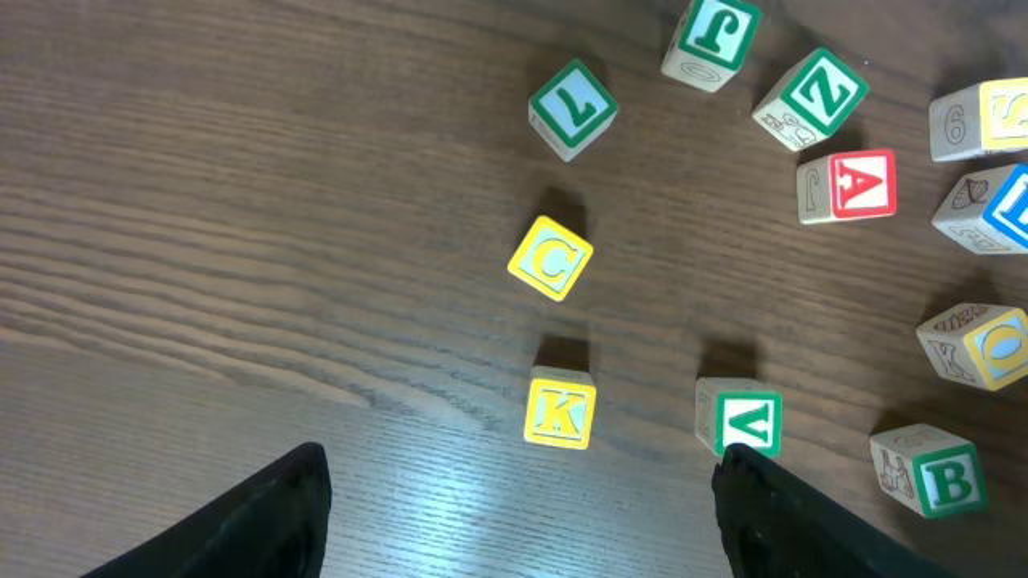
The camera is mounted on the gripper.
**The yellow cube at (554, 251) vs the block at (926, 459): which one is larger in actual size?**
the block

**Which horizontal direction in the frame leads the block at (926, 459) to the yellow cube at (554, 251)?**
left

**Which vertical direction in the image is the block at (926, 459) from the yellow cube at (554, 251)? Answer up or down.**
down

